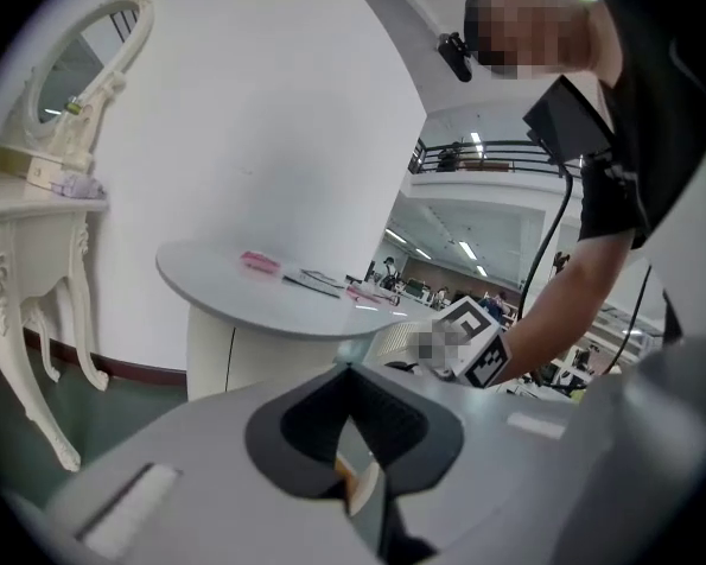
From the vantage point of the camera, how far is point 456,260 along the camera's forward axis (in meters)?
5.018

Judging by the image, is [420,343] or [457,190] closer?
[420,343]

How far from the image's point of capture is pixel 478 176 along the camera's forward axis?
2029 mm

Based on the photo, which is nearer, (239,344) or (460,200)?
(239,344)

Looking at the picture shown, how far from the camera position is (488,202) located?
2.002m

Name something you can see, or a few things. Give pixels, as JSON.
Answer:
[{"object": "oval mirror", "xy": [74, 83]}]

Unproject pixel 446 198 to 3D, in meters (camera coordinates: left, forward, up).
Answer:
(-1.478, 2.483, 1.313)

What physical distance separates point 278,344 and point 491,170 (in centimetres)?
351.2

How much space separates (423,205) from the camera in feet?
10.480

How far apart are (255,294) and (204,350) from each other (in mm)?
174

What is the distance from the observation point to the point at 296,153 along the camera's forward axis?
0.636 m

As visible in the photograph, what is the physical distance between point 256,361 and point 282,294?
0.125 m

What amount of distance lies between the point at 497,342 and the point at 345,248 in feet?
2.859

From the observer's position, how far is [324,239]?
0.861 m

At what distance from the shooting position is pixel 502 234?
113.48 inches

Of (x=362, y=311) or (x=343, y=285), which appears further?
(x=343, y=285)

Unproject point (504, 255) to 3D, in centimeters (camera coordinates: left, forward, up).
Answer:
(-370.5, 360.0, 63.9)

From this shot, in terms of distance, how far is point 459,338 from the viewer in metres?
0.159
